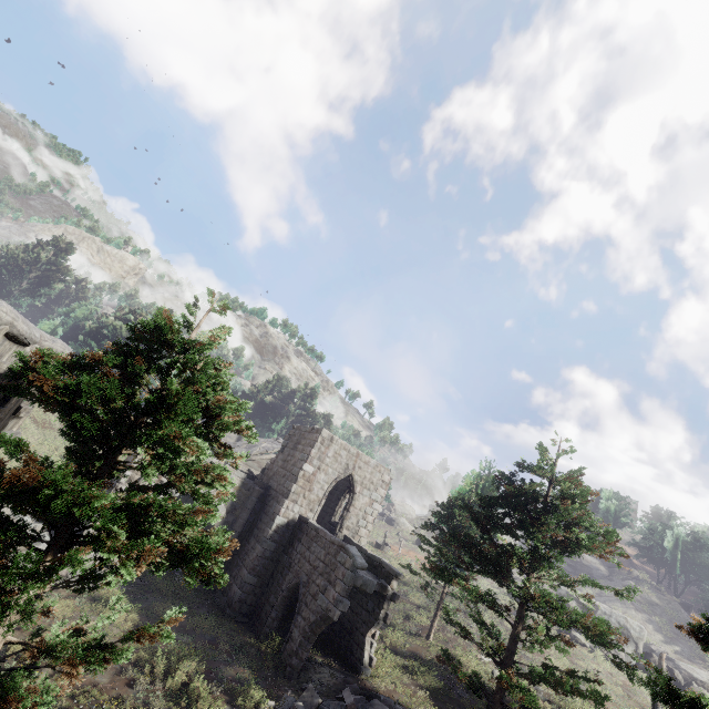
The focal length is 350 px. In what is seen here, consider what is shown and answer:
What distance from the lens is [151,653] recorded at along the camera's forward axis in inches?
487

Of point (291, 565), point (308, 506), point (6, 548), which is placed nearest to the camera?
point (6, 548)

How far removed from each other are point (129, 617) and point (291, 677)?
262 inches

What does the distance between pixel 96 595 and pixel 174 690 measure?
6.41m

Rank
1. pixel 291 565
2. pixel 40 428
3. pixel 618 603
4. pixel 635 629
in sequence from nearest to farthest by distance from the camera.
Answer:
pixel 291 565
pixel 40 428
pixel 635 629
pixel 618 603

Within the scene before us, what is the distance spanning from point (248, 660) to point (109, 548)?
1285cm

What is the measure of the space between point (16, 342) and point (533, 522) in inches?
601

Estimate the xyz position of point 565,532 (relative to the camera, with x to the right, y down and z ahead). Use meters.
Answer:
(7.76, 6.54, 13.03)

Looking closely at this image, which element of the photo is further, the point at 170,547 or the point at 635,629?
the point at 635,629

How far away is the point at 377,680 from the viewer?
14.5 metres

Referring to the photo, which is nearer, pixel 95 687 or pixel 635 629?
pixel 95 687

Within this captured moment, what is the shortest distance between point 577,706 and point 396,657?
1100cm

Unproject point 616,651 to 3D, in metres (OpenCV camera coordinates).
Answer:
(22.80, 25.88, 30.84)

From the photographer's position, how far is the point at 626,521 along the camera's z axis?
77.3 meters

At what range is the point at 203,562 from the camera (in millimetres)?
5973

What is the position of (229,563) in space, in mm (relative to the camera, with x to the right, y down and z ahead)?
(-6855, 11487, 19500)

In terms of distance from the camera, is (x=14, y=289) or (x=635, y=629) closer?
(x=635, y=629)

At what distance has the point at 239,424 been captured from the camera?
771cm

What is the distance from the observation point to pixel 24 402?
1026 centimetres

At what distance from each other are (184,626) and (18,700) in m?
11.5

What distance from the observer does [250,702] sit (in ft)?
37.0

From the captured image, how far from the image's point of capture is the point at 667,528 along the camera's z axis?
6106 cm

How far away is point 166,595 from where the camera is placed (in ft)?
53.6
